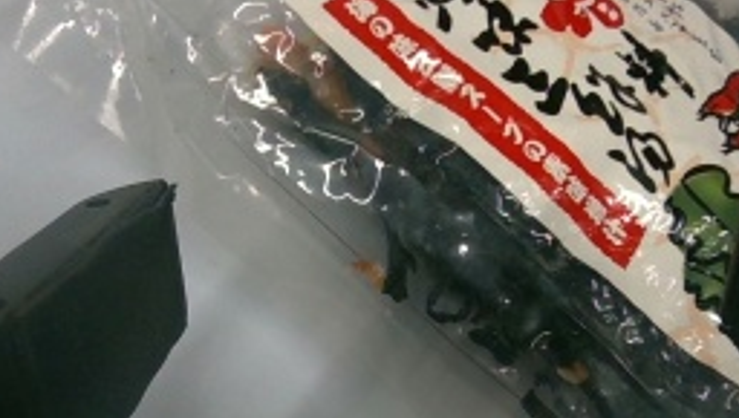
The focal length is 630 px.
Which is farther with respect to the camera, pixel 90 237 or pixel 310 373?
pixel 310 373

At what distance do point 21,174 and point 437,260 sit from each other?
0.08 metres

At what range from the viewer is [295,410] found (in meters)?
0.12

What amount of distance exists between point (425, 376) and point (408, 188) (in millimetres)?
40

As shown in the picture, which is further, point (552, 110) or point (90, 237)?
point (552, 110)

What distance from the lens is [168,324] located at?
0.296 ft

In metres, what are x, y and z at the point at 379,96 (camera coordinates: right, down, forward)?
(0.002, -0.021, 0.121)

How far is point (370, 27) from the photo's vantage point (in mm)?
127

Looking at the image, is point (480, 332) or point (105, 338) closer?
point (105, 338)

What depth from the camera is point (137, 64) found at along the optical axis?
13.0cm

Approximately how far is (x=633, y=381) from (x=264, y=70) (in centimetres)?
9.1

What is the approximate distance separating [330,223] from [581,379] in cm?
5.5

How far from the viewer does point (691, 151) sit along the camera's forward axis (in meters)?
0.14

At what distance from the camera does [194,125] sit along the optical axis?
5.01 inches

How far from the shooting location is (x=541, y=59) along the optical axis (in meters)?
0.14

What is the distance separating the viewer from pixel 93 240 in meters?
0.07

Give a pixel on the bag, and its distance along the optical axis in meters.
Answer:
(552, 79), 0.136 meters

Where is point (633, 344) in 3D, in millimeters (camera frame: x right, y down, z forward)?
(50, 26, 114)
